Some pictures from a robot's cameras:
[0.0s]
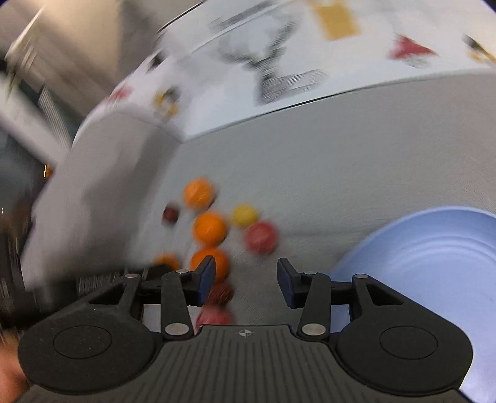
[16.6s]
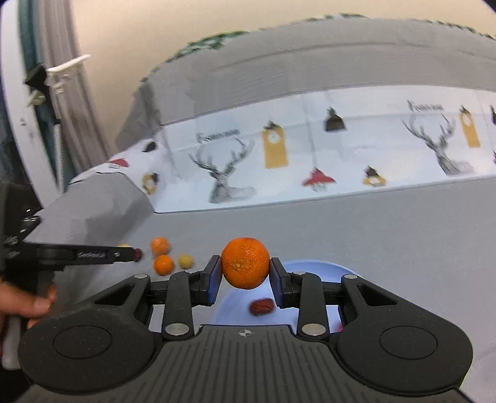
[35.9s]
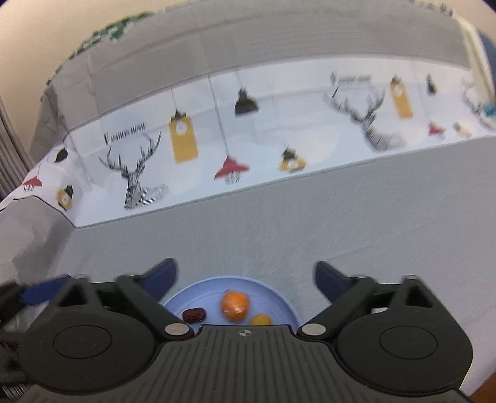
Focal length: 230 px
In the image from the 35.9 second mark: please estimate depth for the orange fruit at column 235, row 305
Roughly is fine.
26 cm
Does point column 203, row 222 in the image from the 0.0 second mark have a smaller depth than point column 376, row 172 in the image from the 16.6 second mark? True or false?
true
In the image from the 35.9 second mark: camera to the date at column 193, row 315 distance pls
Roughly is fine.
27 cm
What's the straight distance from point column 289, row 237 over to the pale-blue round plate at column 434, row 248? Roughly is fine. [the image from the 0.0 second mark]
13 cm
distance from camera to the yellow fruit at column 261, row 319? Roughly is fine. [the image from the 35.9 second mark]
25 cm
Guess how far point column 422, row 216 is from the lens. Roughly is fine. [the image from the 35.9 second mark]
32 cm
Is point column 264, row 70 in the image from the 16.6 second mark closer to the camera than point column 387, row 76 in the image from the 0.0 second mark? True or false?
false
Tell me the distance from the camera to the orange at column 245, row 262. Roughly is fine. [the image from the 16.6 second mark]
13 cm
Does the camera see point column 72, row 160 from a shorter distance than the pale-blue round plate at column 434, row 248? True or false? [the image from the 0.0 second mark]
false
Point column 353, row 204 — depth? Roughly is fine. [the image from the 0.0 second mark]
19 cm
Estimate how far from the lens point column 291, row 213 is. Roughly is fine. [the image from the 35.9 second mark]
40 cm
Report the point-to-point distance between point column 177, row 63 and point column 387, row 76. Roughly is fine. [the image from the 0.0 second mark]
42 cm
